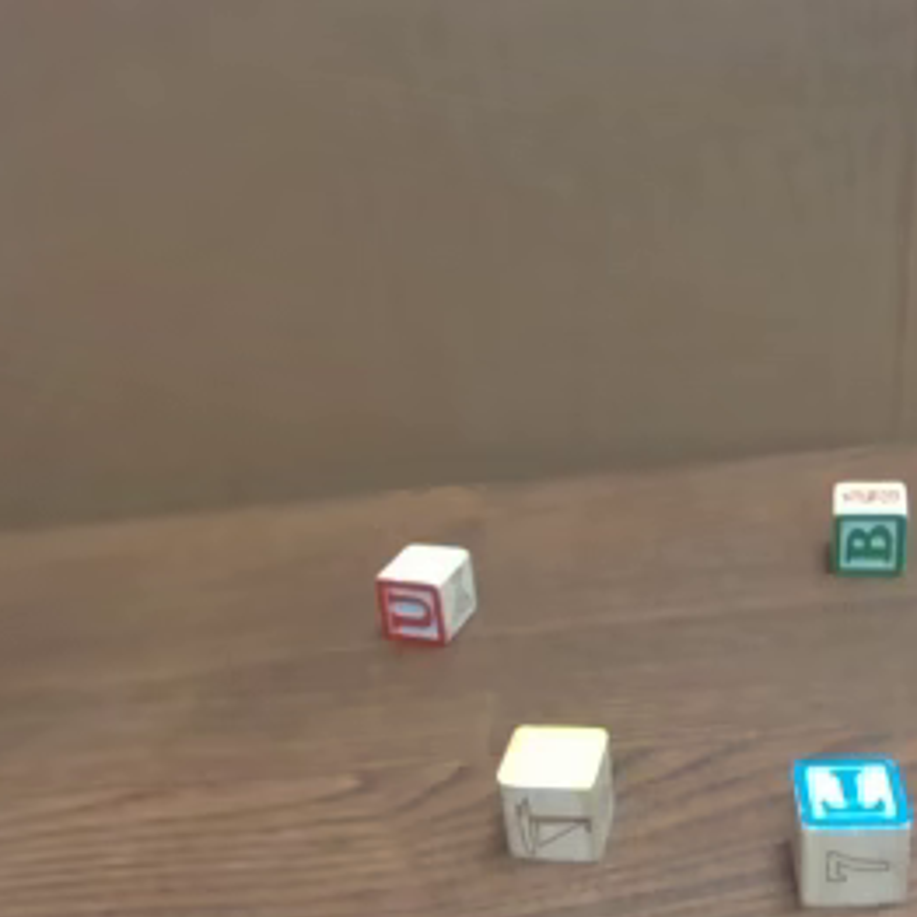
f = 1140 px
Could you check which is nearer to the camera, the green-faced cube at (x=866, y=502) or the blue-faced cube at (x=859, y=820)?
the blue-faced cube
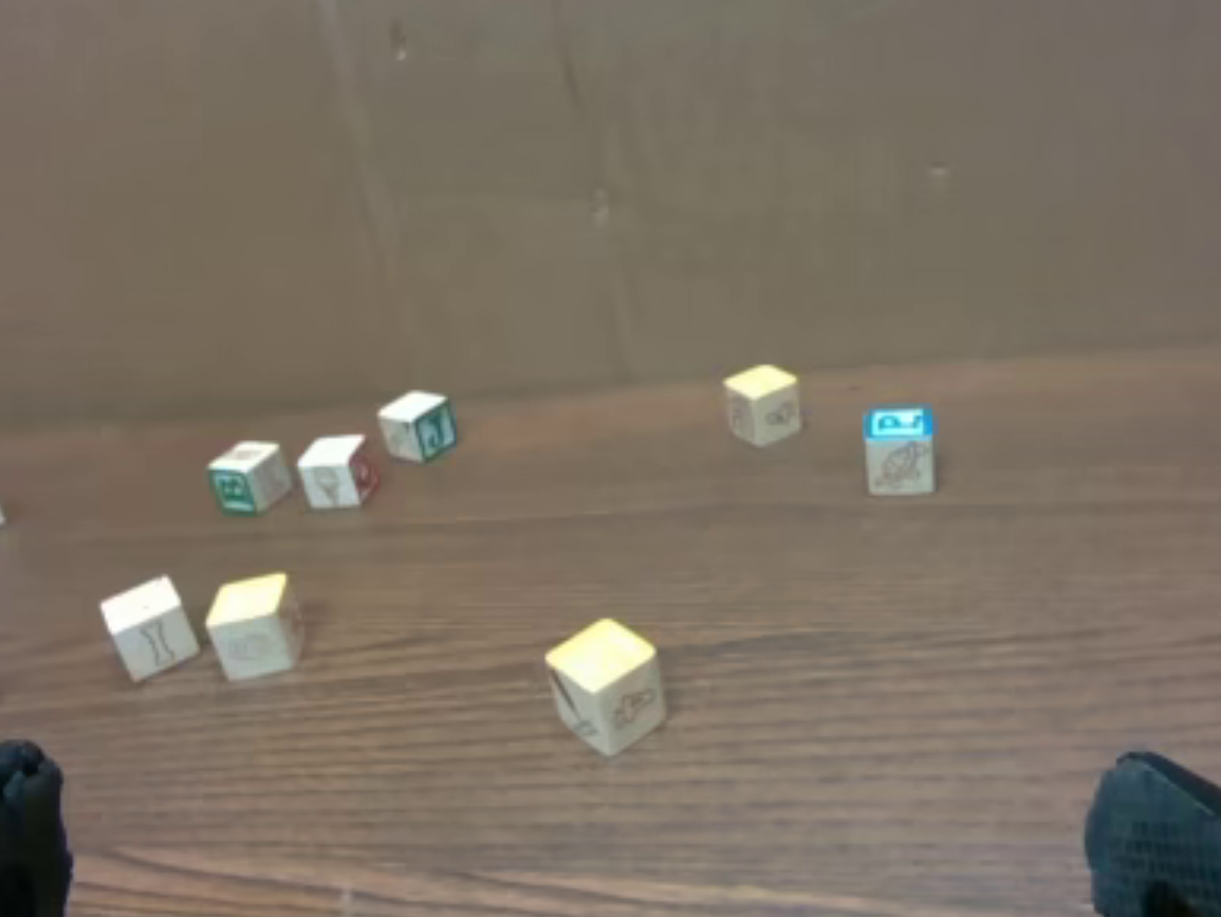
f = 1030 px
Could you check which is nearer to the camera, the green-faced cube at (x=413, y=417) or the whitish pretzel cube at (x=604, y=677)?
the whitish pretzel cube
